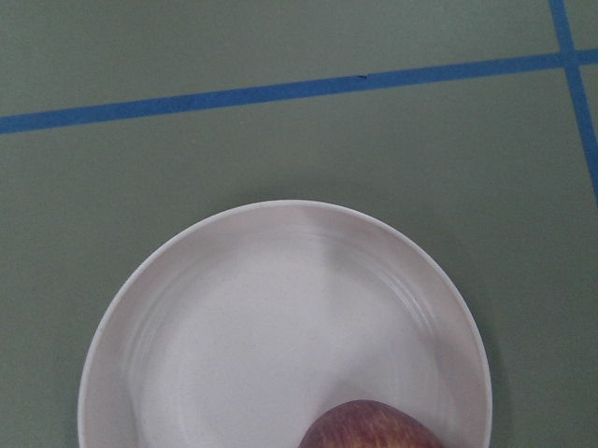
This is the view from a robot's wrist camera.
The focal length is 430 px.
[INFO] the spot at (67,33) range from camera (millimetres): 250
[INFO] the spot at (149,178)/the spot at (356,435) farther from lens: spot at (149,178)
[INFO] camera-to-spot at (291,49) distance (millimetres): 258
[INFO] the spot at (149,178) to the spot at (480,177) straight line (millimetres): 192
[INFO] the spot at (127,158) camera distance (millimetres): 245
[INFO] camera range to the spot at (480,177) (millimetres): 256
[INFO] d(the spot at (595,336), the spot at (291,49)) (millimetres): 244
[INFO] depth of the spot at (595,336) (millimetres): 249
